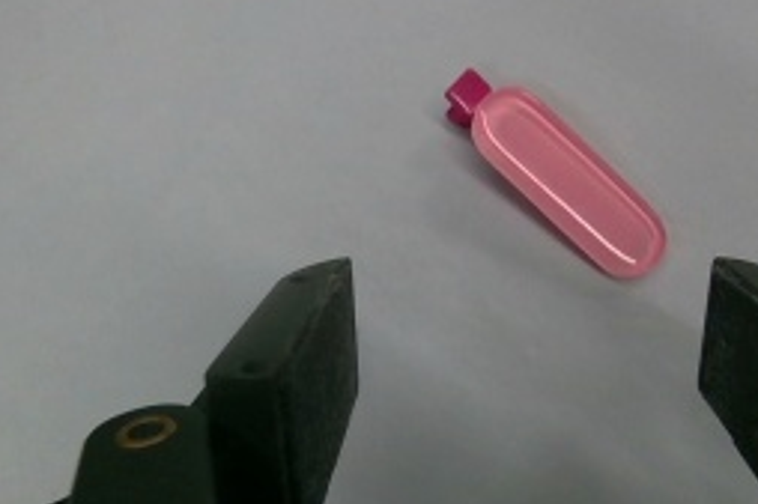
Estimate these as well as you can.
Measured end to end, the pink clip is approximately 2.1 inches.
The estimated width of the pink clip is 0.6 inches.
Measured from the camera, the pink clip is 5.1 inches away.
